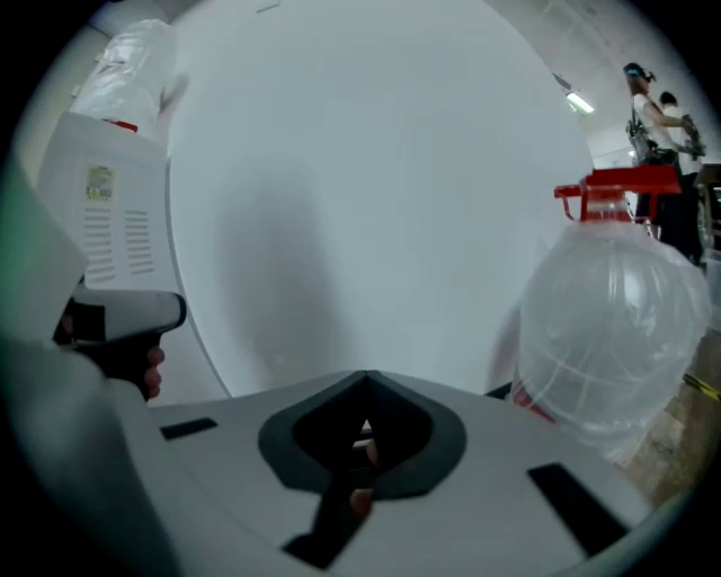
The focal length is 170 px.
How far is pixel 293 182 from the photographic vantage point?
0.759 ft

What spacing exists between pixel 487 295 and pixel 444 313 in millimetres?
93

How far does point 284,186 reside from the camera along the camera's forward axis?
23.2 cm

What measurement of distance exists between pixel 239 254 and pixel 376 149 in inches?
11.19

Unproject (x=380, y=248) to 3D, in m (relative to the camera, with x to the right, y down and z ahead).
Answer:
(0.024, -0.059, 0.255)

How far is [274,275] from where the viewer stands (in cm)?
25.8

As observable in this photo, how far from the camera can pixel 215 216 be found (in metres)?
0.236

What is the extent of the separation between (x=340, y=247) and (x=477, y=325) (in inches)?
11.22

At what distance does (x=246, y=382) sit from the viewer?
29.6 centimetres

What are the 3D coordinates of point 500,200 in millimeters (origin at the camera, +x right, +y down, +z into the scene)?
(248, -158, 240)

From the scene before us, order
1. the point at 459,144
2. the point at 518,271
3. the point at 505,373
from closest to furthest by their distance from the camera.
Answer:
the point at 459,144 → the point at 518,271 → the point at 505,373

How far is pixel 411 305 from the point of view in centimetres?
27.3

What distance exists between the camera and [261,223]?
242mm

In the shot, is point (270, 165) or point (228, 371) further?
point (228, 371)

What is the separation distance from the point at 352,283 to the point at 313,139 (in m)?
0.246

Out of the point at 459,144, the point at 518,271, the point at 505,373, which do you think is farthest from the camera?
the point at 505,373

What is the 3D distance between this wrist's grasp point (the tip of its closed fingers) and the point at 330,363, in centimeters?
20.9

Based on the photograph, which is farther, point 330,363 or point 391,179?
point 330,363

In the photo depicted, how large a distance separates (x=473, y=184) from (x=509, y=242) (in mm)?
128

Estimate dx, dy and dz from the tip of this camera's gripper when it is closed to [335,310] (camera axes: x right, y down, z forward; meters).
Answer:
(-0.041, -0.015, 0.165)

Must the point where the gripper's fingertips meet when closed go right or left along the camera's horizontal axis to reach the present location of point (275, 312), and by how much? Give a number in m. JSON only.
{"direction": "left", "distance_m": 0.145}

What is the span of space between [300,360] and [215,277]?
0.221 meters

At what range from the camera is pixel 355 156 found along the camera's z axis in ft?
0.740

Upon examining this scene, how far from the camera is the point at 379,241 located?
9.96 inches

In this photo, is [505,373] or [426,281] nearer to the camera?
[426,281]

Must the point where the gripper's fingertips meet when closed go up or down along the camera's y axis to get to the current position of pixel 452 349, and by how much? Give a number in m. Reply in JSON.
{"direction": "down", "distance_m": 0.067}

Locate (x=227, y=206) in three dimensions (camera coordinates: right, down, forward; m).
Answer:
(-0.241, -0.140, 0.233)
